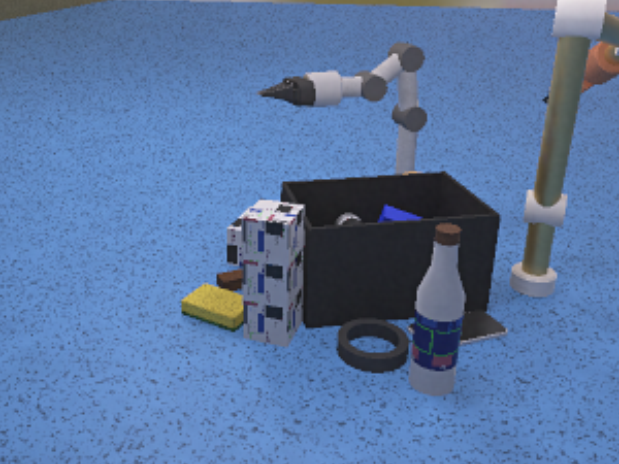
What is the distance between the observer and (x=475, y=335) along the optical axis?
41.04 inches

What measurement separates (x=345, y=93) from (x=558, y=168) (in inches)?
18.97

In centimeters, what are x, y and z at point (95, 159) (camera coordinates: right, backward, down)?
(-57.9, -175.8, -19.6)

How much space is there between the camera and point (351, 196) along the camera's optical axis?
1193mm

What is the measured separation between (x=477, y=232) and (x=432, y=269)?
0.215 metres

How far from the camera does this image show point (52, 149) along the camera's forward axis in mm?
1832

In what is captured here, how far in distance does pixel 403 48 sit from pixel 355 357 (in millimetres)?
731

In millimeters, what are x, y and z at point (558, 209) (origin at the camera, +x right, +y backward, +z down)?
(392, -1102, -38)

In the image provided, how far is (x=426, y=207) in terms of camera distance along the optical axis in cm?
123.8

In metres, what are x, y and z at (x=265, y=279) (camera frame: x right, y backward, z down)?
(-0.065, -0.967, 0.068)

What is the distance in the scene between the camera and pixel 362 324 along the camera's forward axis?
3.377 feet

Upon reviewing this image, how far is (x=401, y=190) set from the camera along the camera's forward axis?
3.976 ft

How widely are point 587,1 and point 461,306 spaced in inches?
17.40

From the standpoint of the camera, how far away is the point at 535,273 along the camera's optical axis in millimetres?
1162

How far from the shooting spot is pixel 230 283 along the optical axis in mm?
1140

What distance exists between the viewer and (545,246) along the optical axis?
1.140 metres
